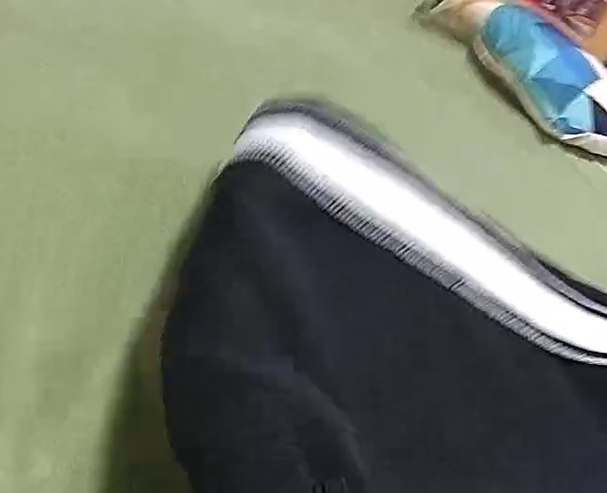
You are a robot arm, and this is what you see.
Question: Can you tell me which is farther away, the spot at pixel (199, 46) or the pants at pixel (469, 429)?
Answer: spot at pixel (199, 46)

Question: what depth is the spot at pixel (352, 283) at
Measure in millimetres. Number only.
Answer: 219

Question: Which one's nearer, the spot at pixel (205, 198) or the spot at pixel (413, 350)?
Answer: spot at pixel (413, 350)

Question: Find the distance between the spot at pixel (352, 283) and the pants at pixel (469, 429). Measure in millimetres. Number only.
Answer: 70

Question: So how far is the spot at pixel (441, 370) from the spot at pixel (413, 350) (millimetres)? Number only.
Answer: 14

